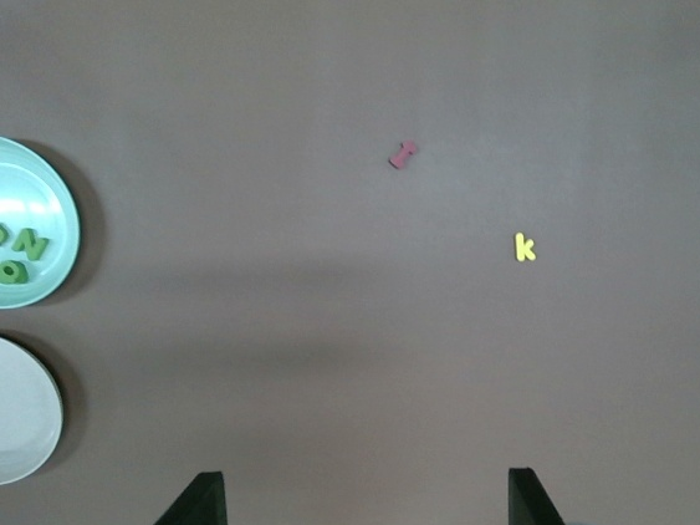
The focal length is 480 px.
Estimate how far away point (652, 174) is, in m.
0.584
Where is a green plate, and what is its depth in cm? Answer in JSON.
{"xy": [40, 224], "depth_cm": 56.9}
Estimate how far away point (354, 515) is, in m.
0.648
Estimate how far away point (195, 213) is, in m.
0.577
